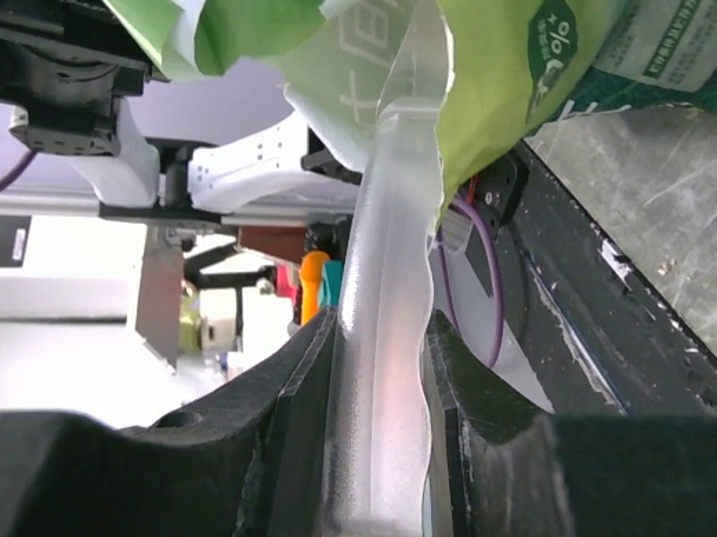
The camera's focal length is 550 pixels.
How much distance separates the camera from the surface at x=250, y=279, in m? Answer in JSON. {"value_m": 1.515}
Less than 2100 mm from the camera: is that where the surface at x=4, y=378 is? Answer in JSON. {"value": false}
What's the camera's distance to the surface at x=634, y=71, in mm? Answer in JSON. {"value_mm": 213}
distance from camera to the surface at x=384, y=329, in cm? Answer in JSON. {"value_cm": 12.5}
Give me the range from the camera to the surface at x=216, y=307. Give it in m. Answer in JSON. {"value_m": 3.034}
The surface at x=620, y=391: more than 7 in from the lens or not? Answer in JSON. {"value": true}
